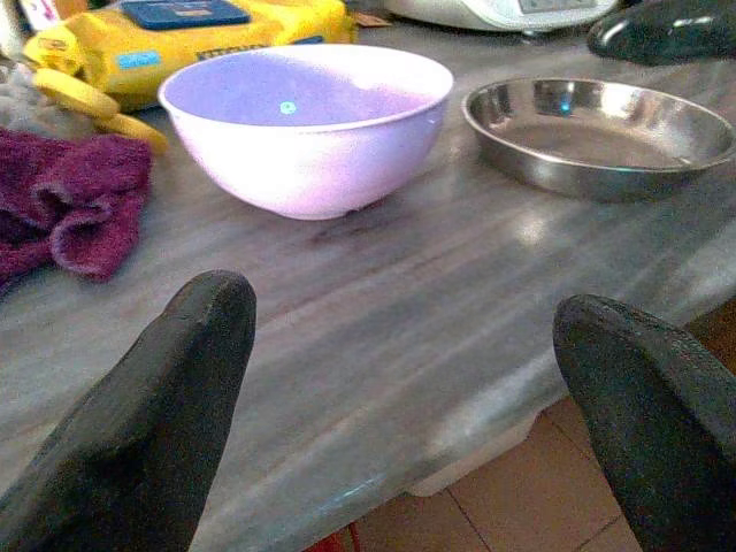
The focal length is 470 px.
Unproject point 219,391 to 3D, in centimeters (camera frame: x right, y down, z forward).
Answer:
(-2.6, 2.0, 8.0)

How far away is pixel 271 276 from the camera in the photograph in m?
0.200

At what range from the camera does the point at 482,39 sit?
52.3 cm

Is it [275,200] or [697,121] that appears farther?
[697,121]

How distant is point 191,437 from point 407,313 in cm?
12.2

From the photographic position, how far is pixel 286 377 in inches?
6.26

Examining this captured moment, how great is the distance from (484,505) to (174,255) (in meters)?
0.791

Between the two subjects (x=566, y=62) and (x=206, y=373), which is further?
(x=566, y=62)

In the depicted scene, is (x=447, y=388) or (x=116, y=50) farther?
(x=116, y=50)

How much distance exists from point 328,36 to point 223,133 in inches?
10.78

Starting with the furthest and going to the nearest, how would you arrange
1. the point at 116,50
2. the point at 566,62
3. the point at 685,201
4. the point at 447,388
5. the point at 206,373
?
the point at 566,62, the point at 116,50, the point at 685,201, the point at 447,388, the point at 206,373

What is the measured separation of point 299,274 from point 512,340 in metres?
0.092

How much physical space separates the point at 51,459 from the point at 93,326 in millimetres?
142

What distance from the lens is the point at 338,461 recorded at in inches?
5.38

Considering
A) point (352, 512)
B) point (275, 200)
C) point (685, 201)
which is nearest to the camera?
point (352, 512)

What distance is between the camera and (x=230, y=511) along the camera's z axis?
126mm

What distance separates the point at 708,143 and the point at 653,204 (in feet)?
0.197

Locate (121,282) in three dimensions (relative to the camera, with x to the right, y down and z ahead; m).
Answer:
(-0.107, 0.003, 0.197)

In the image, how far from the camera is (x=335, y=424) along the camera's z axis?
145 millimetres

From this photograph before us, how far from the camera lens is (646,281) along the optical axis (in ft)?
0.646

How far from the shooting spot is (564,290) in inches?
7.58

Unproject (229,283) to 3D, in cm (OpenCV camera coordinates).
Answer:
(-2.7, 0.2, 8.9)

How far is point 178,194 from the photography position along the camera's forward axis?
9.97 inches
